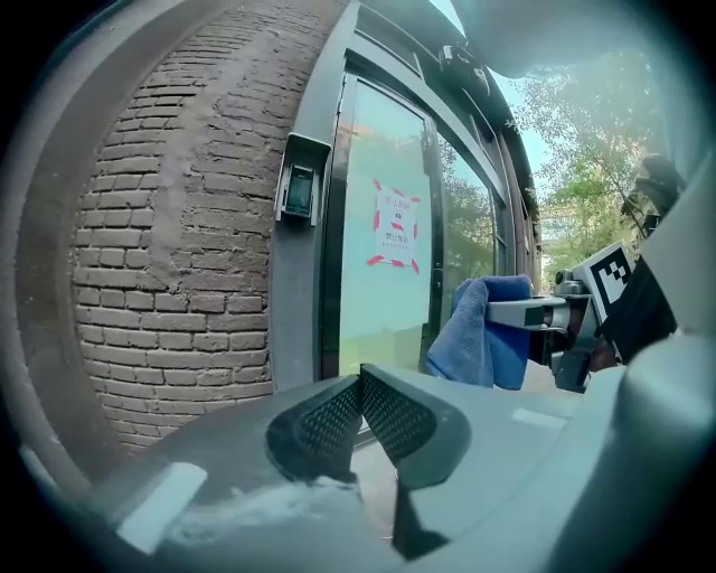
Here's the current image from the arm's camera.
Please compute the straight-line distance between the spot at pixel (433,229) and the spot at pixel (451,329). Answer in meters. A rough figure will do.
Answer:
Roughly 1.06 meters.
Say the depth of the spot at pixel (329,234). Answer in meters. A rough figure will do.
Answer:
I'd estimate 0.71 meters.
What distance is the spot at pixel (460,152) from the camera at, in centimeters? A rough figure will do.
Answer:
Maybe 150 centimeters.
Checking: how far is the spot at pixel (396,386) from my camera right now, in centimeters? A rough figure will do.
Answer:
Roughly 7 centimeters.
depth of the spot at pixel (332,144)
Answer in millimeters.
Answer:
I'd say 690 millimeters.
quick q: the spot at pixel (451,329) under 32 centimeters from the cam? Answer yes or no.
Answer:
yes
